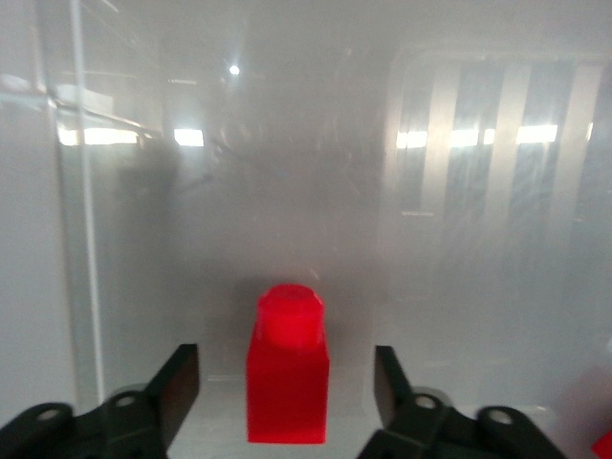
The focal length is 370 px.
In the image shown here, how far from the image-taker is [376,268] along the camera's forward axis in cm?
16.2

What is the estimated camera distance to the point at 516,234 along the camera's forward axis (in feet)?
0.528

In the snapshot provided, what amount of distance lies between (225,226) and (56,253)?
7.4 cm

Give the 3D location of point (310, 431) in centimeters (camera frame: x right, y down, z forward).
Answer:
(0.0, 7.3, 13.6)

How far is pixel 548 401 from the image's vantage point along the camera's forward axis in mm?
180

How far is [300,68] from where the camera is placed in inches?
5.67

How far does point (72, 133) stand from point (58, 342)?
0.094m

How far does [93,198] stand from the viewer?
6.04 inches

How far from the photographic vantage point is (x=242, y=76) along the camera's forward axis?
14.4cm

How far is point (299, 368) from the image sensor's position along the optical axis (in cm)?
13.2

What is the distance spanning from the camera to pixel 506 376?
176 millimetres

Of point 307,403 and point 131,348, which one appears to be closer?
point 307,403

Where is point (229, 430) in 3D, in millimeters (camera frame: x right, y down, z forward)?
(-39, 95, 178)

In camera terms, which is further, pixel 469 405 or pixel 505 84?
pixel 469 405

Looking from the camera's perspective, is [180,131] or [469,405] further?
[469,405]

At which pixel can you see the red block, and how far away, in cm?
(288, 403), 13.4 cm

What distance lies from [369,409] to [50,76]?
199mm

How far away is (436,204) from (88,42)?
0.499 feet
